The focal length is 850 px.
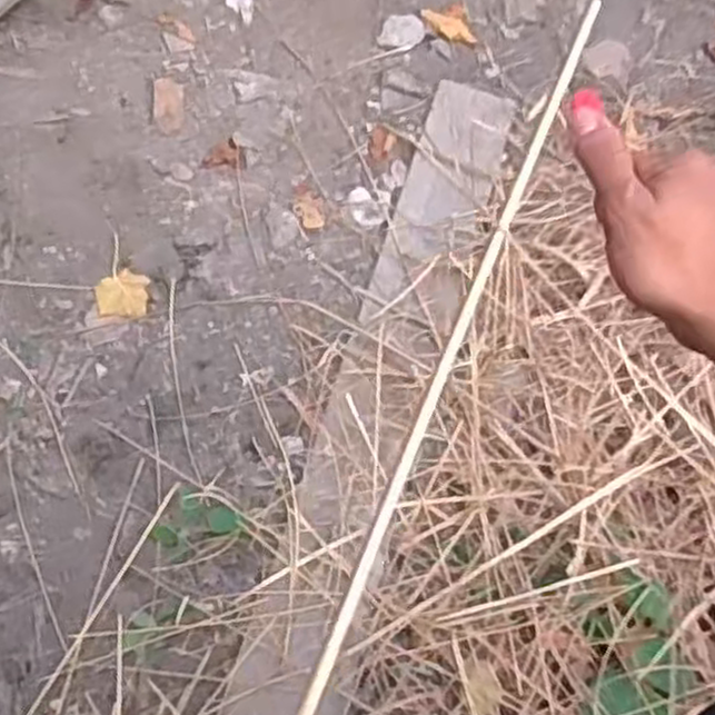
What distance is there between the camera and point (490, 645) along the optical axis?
827 millimetres

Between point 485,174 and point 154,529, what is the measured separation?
2.004 ft

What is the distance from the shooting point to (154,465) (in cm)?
89.2

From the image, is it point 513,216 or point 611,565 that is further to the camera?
point 513,216

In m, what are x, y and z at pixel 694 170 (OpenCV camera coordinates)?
(0.166, -0.092, 0.464)

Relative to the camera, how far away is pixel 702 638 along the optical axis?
2.814 feet

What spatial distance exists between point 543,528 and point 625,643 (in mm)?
128

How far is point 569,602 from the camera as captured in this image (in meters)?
0.860

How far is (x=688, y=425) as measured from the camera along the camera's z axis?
36.96 inches

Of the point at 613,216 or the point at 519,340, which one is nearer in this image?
the point at 613,216

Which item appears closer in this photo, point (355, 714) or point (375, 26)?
point (355, 714)

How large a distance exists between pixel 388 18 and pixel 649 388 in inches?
24.16

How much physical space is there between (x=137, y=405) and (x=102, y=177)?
0.295 meters

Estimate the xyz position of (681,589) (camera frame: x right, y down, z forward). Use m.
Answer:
(0.311, 0.230, 0.879)

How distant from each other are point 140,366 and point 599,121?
24.25 inches

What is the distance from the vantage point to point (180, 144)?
1055 millimetres

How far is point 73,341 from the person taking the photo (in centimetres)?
94.3

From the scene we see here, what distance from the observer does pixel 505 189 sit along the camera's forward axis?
3.640 ft

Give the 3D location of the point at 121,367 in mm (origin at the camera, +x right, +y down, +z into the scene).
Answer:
(-269, 12, 943)

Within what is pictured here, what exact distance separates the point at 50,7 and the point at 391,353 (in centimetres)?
63.6

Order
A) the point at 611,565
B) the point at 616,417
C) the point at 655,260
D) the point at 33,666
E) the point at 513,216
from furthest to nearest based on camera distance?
the point at 513,216, the point at 616,417, the point at 611,565, the point at 33,666, the point at 655,260

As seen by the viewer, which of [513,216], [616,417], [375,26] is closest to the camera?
[616,417]

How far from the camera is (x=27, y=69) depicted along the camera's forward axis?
1043mm
